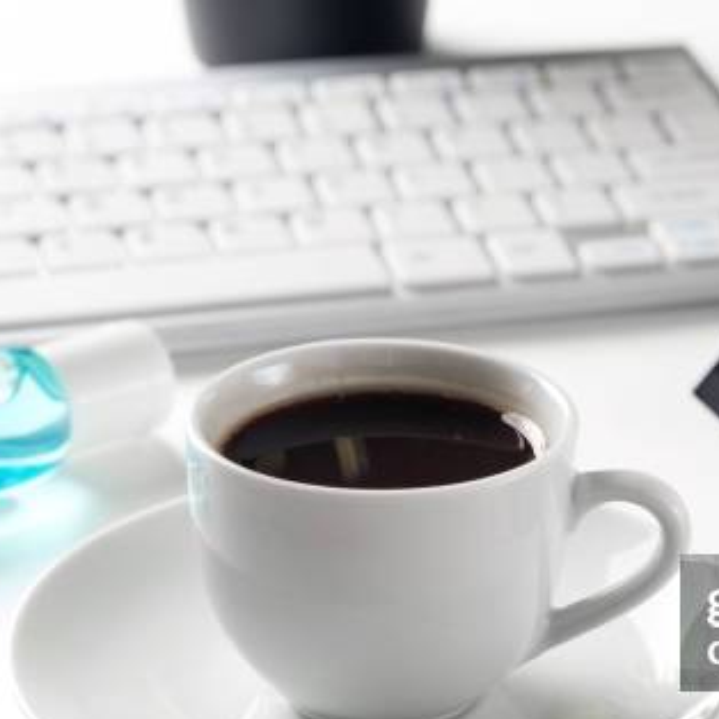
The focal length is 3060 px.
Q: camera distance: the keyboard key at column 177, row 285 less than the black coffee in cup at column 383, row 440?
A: nope
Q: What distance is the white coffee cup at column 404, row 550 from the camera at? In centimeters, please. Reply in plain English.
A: 51.5 centimeters or so.
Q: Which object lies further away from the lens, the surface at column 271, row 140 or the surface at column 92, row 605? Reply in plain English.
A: The farther one is the surface at column 271, row 140.
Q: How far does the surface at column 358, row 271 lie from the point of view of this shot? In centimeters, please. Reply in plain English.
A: 69.3 centimeters, roughly.
